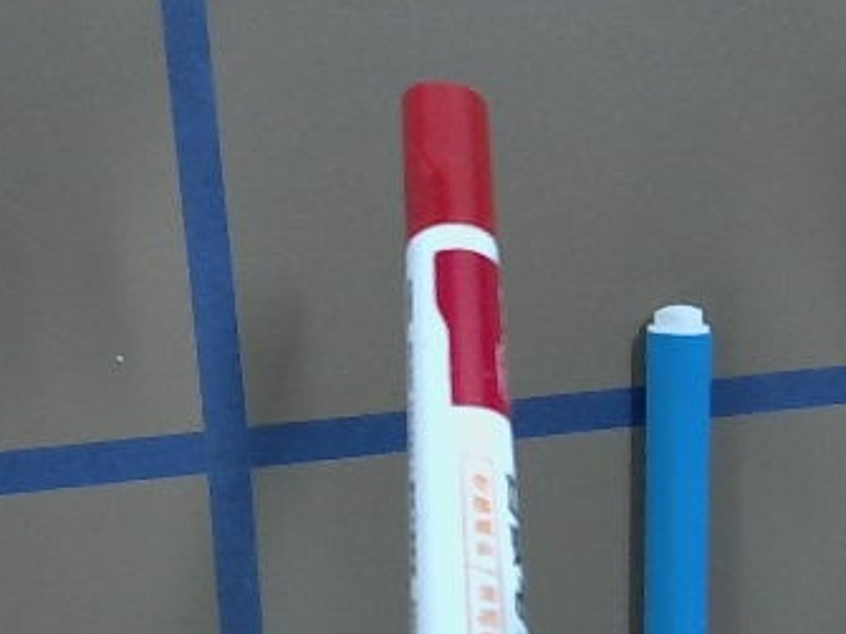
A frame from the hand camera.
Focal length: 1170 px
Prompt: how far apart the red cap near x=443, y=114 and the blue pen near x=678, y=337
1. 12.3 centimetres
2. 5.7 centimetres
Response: 1.

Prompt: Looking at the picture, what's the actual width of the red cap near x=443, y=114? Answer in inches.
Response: 0.5 inches

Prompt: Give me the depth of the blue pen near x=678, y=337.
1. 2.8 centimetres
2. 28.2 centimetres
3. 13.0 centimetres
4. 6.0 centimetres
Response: 2.

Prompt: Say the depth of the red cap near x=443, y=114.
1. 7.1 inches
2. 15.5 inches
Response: 1.

